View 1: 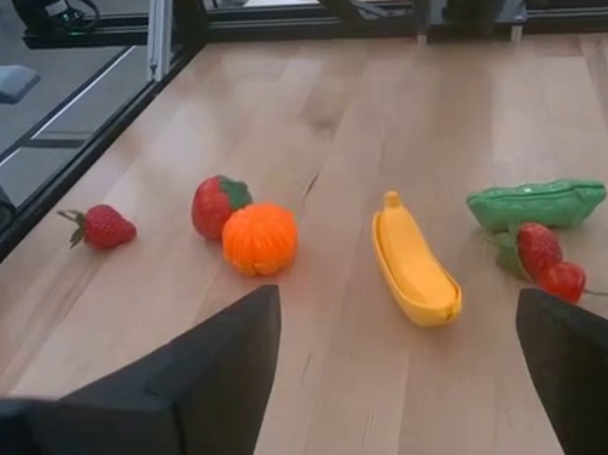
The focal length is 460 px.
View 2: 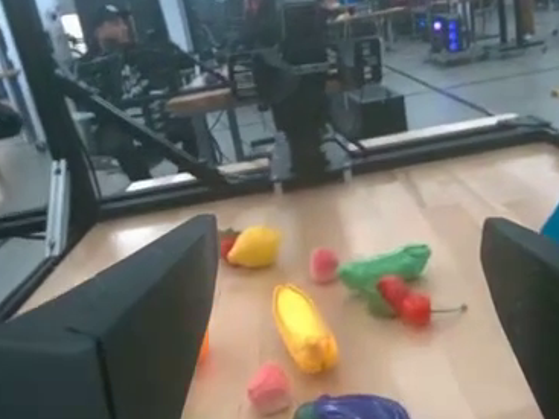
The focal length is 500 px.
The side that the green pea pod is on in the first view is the right.
